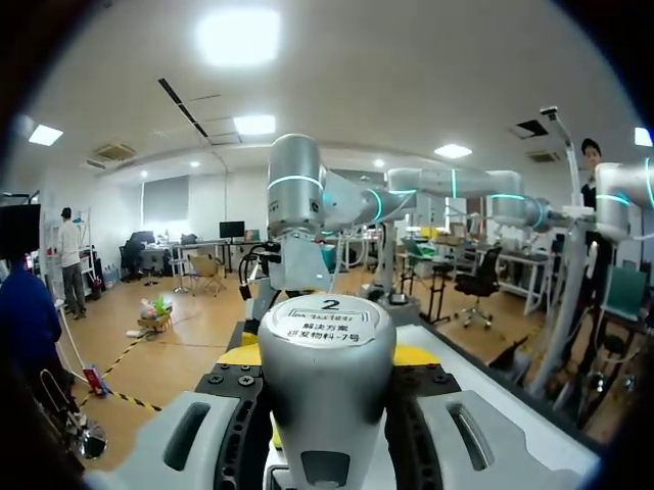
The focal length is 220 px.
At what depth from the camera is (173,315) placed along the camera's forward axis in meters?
2.233

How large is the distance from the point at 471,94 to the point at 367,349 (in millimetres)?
2821

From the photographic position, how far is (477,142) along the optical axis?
2.781 m

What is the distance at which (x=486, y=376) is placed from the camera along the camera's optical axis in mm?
366

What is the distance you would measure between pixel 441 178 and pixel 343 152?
3.683 m

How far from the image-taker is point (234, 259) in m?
4.676

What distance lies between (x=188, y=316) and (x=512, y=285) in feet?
16.279

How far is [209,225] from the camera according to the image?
4.467 m

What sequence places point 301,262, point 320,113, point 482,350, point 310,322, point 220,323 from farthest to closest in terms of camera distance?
point 320,113 → point 220,323 → point 482,350 → point 301,262 → point 310,322

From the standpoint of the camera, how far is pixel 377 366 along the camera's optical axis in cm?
6.3

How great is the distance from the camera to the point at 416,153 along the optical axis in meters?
3.984

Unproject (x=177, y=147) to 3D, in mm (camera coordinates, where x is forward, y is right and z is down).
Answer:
(2795, -2782, -1897)

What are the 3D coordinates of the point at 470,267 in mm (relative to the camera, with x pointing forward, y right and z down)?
(3543, 2651, 288)

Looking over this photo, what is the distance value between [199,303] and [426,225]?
15.609ft

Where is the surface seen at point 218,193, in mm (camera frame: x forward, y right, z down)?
(4432, -2673, -1397)

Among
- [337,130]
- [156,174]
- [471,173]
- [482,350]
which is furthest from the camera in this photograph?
[156,174]

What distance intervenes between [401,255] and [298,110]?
2.347 m

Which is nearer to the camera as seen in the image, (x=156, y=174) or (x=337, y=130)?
(x=337, y=130)

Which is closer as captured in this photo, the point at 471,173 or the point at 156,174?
the point at 471,173

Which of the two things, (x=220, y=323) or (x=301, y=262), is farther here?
(x=220, y=323)

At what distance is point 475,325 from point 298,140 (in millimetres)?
2613

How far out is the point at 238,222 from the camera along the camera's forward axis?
14.657 ft

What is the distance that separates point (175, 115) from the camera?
70.71 inches
